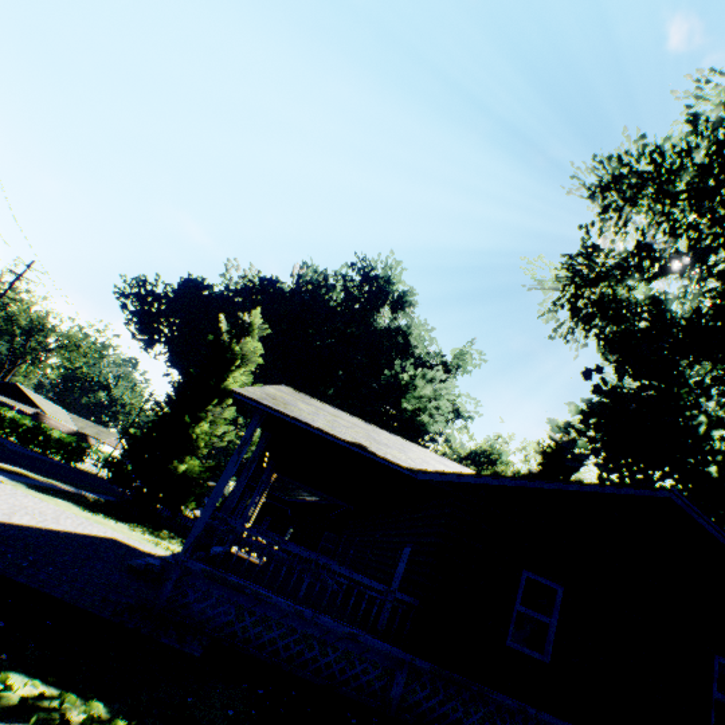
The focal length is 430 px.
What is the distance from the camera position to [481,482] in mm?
9659

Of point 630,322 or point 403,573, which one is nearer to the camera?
point 403,573

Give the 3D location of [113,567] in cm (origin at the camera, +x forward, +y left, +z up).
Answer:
(1062, 607, -502)

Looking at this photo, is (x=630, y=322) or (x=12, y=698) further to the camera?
(x=630, y=322)

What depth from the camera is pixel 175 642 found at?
7.21 metres

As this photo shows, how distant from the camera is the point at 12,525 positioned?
34.5 feet

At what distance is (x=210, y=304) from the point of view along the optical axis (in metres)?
49.9

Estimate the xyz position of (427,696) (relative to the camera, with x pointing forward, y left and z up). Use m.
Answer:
(11.13, -1.76, -8.92)

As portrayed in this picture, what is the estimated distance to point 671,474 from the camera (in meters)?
14.2

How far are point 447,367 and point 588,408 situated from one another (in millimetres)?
40619

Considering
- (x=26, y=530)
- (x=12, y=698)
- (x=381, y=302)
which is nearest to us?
(x=12, y=698)

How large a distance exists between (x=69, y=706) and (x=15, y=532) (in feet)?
25.1

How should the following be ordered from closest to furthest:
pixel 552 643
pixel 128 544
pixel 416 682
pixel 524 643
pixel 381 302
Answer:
pixel 416 682
pixel 552 643
pixel 128 544
pixel 524 643
pixel 381 302

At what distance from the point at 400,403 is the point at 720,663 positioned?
38.8 m

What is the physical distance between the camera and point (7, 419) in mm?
52063

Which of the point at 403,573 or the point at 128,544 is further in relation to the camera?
the point at 128,544

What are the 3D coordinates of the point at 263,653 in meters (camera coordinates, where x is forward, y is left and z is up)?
(8.31, 1.92, -5.70)

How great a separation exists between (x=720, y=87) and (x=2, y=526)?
29960mm

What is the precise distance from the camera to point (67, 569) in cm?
879

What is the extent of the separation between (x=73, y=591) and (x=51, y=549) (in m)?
2.90

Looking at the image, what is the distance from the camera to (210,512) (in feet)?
29.7

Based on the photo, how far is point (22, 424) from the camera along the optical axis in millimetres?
51872

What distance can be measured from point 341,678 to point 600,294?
54.1 feet
